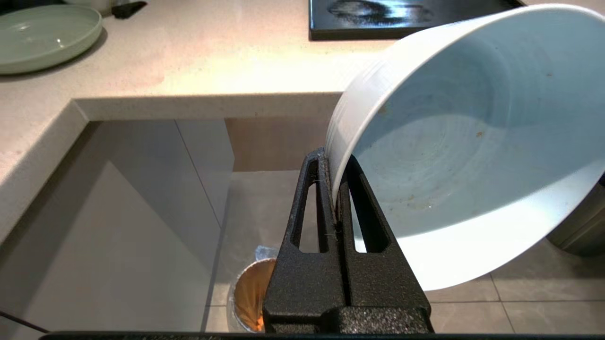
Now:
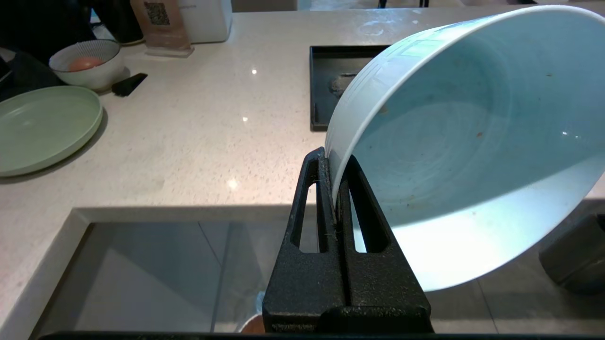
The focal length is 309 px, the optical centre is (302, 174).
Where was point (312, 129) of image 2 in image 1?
[310, 39]
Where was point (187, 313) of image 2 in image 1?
[187, 260]
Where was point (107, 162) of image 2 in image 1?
[106, 65]
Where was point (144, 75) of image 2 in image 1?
[144, 3]
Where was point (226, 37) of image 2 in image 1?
out of view
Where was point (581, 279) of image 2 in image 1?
[582, 239]
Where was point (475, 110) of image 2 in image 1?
moved
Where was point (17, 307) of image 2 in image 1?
[17, 170]
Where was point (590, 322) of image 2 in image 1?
[590, 280]
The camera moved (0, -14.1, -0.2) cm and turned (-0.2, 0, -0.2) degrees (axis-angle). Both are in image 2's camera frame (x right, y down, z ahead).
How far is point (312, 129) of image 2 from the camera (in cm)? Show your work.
Same point in image 1: (310, 39)
Lens distortion: small
Corrected for the turn = (310, 39) rotated by (0.2, 0, 0.2) degrees = (310, 38)
Disparity in y = 38 - 129 = -91 px
Pixels from centre = 38 - 174 = -136 px
Depth = (focal length × move down - pixels from centre × move ahead) / disparity = (309 × (-14.1) - (-136) × (-0.2)) / (-91) = (-4356.9 - 27.2) / (-91) = -4384.1 / (-91) = 48.2 cm
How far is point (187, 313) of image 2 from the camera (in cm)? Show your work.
Same point in image 1: (187, 260)
Lens distortion: small
Corrected for the turn = (187, 260) rotated by (0.2, 0, 0.2) degrees = (187, 258)
Disparity in y = 258 - 313 = -55 px
Pixels from centre = 258 - 174 = 84 px
Depth = (focal length × move down - pixels from centre × move ahead) / disparity = (309 × (-14.1) - 84 × (-0.2)) / (-55) = (-4356.9 - (-16.8)) / (-55) = -4340.1 / (-55) = 78.9 cm
